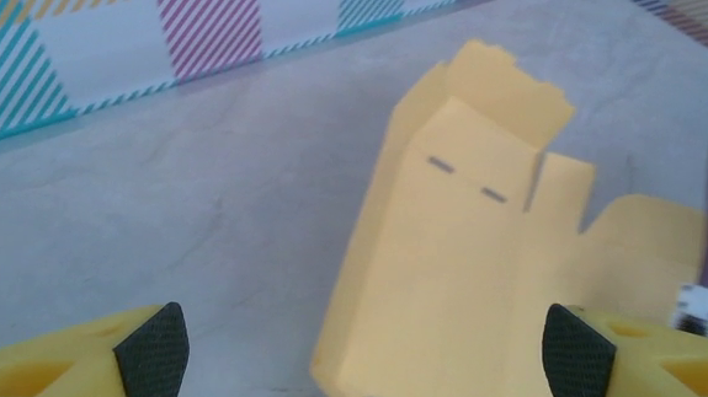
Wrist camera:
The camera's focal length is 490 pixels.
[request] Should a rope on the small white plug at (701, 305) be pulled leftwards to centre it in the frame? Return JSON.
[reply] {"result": "yes"}
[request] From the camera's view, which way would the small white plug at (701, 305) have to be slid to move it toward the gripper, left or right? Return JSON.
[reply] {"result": "left"}
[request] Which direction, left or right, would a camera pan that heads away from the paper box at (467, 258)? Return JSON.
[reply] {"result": "left"}
